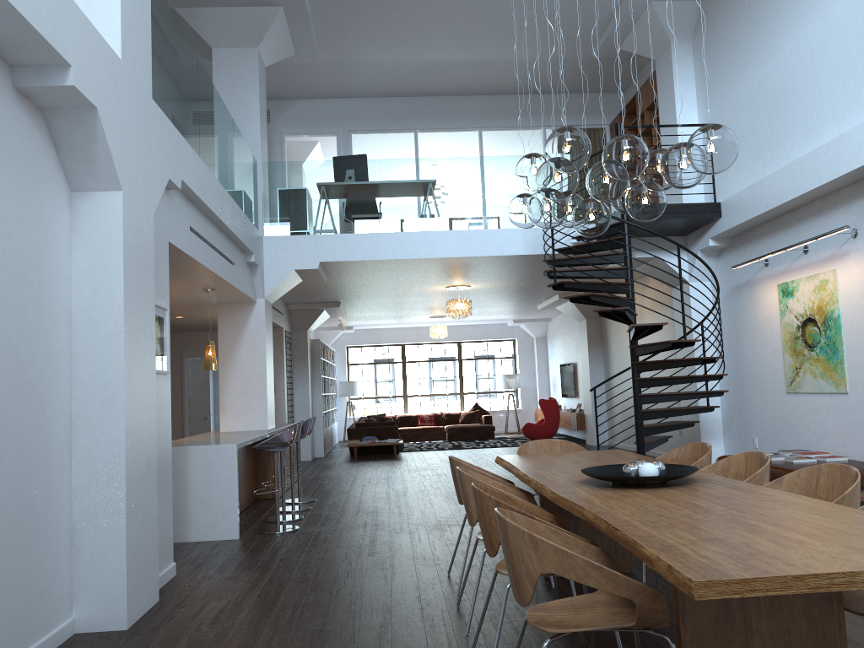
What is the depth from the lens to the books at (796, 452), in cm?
761.7
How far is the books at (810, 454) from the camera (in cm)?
729.9
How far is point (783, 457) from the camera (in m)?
7.217
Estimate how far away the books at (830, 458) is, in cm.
696.9
